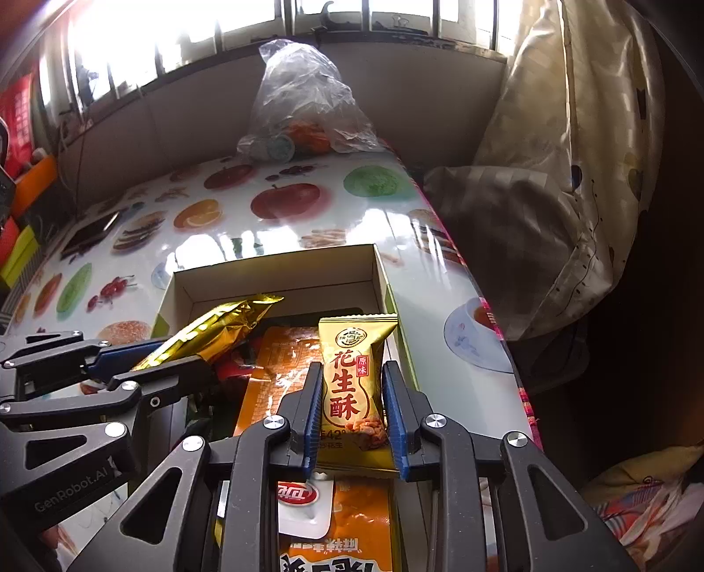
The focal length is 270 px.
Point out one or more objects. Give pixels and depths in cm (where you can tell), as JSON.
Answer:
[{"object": "yellow peanut-crisp packet", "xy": [352, 339], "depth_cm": 12.2}, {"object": "curtain", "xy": [549, 154], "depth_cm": 36.2}, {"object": "dark phone", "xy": [89, 232]}, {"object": "orange pouch", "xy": [281, 365], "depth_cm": 14.7}, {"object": "box", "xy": [273, 268], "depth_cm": 17.8}]

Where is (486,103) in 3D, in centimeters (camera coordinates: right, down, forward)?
(29.2, -42.2, 41.2)

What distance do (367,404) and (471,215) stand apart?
447 mm

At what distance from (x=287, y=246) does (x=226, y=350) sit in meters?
0.123

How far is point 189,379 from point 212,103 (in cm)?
53.7

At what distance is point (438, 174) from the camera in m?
0.499

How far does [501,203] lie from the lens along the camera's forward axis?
396 mm

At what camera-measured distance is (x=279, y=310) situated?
0.185 m

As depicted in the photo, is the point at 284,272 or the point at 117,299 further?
the point at 117,299

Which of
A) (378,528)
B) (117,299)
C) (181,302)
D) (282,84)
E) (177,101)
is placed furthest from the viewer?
(177,101)

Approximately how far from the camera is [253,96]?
1.265 ft

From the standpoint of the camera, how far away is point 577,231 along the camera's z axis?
334 millimetres

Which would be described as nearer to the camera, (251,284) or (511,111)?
(251,284)

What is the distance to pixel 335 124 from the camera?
301 millimetres

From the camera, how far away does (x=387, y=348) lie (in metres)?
0.163

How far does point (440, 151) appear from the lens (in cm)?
50.1

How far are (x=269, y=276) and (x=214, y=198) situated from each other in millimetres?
223

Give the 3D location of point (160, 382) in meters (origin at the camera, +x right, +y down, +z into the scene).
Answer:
(-0.083, 0.036, 0.093)
